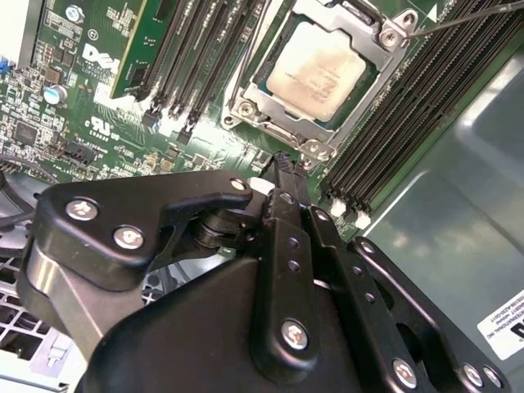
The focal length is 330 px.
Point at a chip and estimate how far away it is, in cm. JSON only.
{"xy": [315, 74], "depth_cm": 17.2}
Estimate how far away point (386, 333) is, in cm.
7.4
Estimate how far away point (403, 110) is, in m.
0.190
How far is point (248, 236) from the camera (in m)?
0.115
